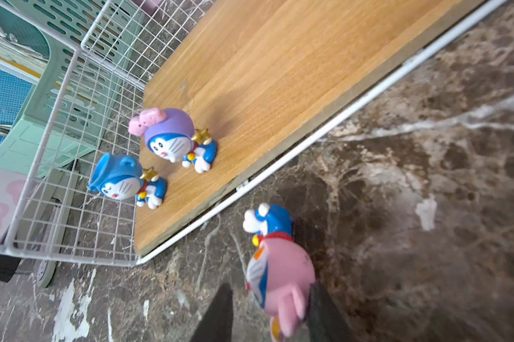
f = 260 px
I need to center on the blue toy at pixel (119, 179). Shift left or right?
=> That's left.
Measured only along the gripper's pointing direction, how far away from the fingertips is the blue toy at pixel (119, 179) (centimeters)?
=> About 7.9 cm along the axis.
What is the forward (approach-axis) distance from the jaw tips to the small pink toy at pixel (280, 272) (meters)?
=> About 0.006 m.
